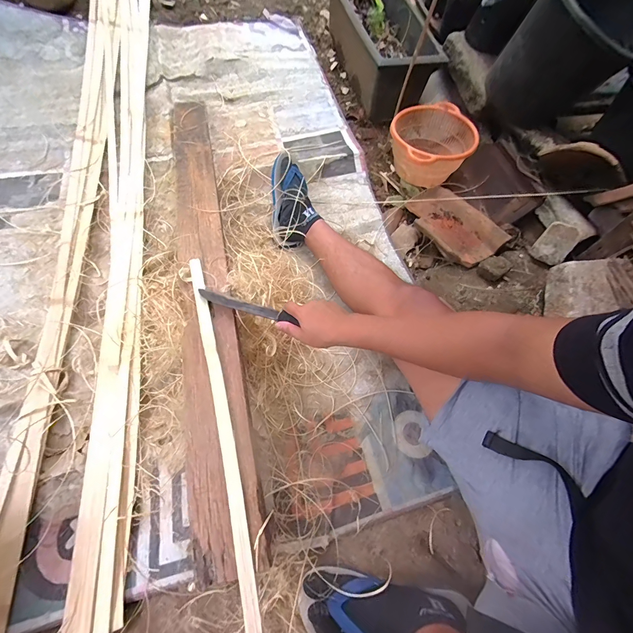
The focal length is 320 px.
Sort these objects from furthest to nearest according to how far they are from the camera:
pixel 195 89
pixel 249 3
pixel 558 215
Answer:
1. pixel 249 3
2. pixel 195 89
3. pixel 558 215

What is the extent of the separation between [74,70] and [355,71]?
975mm

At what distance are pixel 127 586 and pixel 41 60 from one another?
5.099ft

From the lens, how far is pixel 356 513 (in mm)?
573

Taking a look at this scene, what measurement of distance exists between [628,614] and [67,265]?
1112 millimetres

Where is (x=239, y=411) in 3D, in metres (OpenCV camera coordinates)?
(-0.130, 0.161, 0.545)

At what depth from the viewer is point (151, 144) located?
41.10 inches

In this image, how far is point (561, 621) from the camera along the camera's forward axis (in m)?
0.321

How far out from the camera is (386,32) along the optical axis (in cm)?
111.2

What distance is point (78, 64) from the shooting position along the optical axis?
3.705ft

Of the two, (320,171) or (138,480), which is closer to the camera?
(138,480)

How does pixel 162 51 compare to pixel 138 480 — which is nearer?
pixel 138 480

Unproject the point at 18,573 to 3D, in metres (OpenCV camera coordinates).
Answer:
(-0.475, 0.409, 0.512)

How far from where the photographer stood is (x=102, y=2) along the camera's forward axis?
1140mm

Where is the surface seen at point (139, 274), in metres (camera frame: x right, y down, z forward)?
(-0.421, -0.101, 0.767)

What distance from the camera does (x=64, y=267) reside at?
79.4cm

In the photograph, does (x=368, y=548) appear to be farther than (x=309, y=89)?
No

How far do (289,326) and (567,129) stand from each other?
107.9 centimetres

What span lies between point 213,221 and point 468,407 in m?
0.670

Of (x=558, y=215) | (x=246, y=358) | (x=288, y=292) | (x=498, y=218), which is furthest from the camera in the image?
(x=498, y=218)

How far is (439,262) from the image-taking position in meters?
0.876

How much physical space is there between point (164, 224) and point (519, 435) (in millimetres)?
939

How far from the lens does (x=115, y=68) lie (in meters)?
1.084
